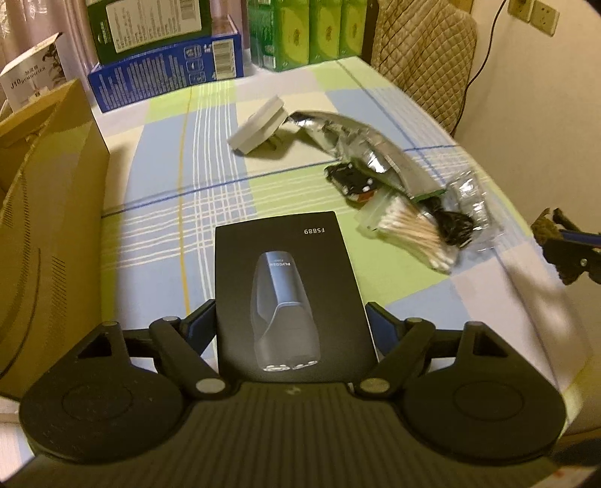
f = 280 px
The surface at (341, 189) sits 271 millimetres from the camera.
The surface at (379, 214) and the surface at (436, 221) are 54 millimetres apart.
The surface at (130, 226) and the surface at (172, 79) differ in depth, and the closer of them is the surface at (130, 226).
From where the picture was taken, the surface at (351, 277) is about 147 millimetres away.
